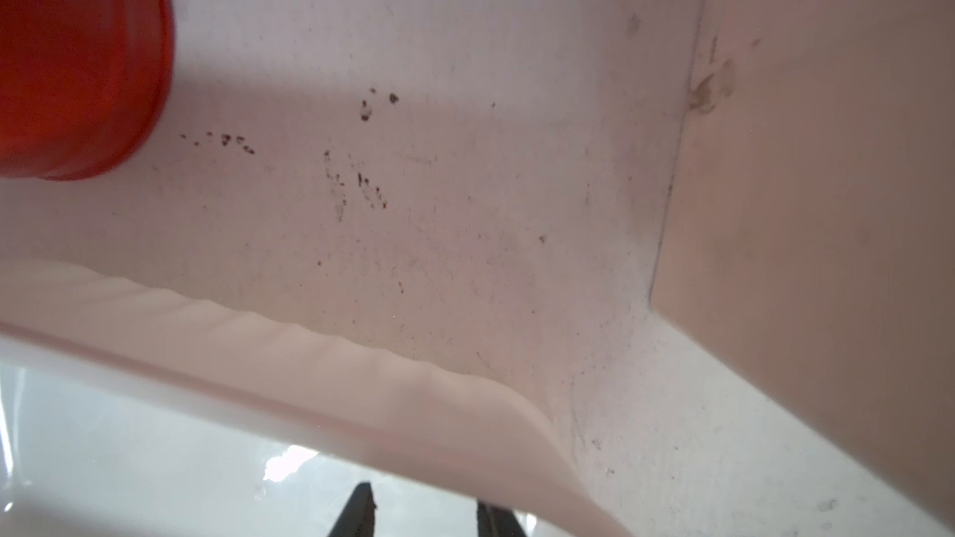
Relative to the camera, the red cup at (34, 36) sits at a depth of 0.092m.
Pointing the fingers straight at the red cup at (34, 36) calls for a shift of 0.094m to the left and 0.096m up.
